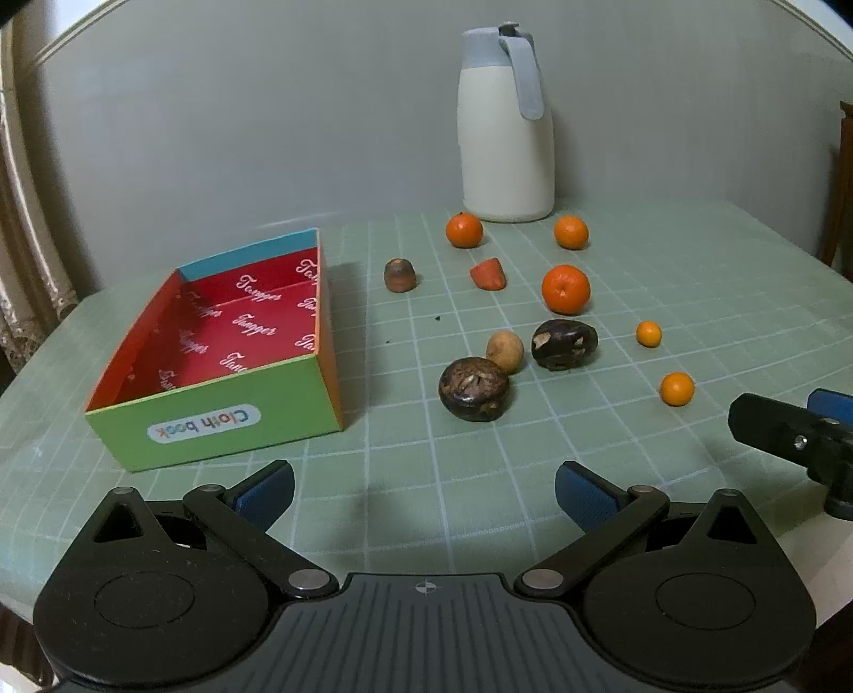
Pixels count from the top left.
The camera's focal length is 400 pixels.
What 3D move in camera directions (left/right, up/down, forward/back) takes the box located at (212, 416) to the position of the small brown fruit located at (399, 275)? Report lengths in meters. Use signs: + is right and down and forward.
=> 0.098, -0.113, 0.155
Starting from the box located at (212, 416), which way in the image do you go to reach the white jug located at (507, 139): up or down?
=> up
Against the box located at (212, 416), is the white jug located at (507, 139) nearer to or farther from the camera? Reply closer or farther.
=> farther
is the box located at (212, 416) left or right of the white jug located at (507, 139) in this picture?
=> left
